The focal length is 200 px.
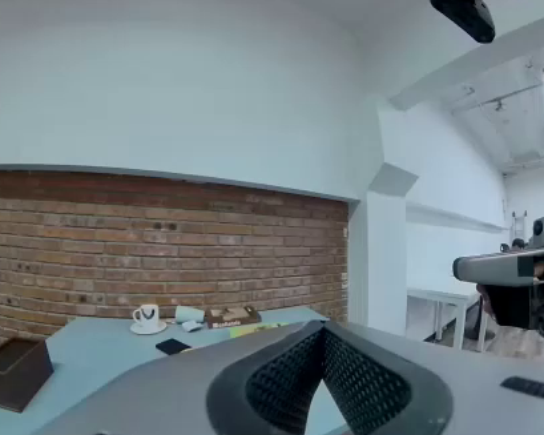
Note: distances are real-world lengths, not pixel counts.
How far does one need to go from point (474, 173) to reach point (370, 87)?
2.474 metres

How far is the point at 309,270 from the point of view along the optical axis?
118.7 cm

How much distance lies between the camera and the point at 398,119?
1.142 m

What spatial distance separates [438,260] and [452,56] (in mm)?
1890

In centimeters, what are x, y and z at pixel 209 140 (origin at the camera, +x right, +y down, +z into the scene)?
(-30.8, -36.7, 94.9)

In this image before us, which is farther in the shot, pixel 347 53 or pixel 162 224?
pixel 347 53

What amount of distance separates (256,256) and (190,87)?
37.31 inches

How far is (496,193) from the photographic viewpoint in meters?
2.559

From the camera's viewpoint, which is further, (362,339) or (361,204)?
(361,204)

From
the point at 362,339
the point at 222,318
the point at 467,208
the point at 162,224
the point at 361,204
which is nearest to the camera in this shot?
the point at 362,339

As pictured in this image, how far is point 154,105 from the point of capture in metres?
0.872

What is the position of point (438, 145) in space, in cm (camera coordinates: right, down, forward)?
(183.5, -85.6, 171.7)

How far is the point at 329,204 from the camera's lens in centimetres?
129.0

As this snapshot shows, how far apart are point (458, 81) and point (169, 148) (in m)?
1.697

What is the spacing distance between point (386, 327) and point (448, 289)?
596 mm

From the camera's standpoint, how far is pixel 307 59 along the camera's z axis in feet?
3.977

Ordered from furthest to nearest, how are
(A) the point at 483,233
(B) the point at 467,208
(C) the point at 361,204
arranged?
1. (A) the point at 483,233
2. (B) the point at 467,208
3. (C) the point at 361,204

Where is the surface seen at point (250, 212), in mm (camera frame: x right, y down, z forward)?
(-117, -29, 1114)

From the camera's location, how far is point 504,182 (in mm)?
3000

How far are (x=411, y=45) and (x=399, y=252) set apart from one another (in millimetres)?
1485

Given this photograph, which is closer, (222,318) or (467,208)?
(222,318)

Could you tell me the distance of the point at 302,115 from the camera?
1.141 metres

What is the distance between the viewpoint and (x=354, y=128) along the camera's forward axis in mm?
1273
